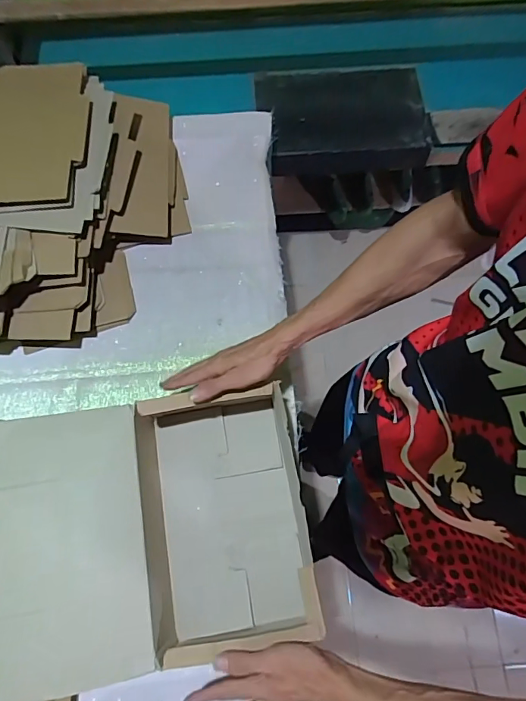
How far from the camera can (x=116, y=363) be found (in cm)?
73.3

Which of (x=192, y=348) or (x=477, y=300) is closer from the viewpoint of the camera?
(x=477, y=300)

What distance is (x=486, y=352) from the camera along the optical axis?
0.285 m

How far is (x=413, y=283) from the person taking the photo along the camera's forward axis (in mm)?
488

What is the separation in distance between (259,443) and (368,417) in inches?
8.20

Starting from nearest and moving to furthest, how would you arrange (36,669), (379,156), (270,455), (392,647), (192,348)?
(36,669), (270,455), (192,348), (379,156), (392,647)

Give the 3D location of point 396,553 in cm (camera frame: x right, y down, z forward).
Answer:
(15.7, 23.9, 50.9)

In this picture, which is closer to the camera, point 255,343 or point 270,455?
point 255,343

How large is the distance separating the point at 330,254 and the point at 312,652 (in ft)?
4.622

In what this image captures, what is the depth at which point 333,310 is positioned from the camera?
0.521m

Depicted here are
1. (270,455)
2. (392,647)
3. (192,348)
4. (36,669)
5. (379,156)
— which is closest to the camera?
(36,669)

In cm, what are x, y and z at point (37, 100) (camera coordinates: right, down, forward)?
(-35.9, -39.7, 72.0)

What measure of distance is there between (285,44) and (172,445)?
107.5cm

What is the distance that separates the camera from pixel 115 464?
57.0 centimetres

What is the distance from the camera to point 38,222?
670 mm

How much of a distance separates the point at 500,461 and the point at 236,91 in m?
1.172

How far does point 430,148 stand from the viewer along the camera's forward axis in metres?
1.031

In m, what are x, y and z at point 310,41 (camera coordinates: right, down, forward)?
(0.123, -0.795, 1.166)

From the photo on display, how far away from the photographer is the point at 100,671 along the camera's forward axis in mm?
485

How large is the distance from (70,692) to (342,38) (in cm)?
142.2

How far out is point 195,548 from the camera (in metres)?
0.622

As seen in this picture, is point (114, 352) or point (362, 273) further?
point (114, 352)

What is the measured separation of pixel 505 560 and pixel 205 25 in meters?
1.335
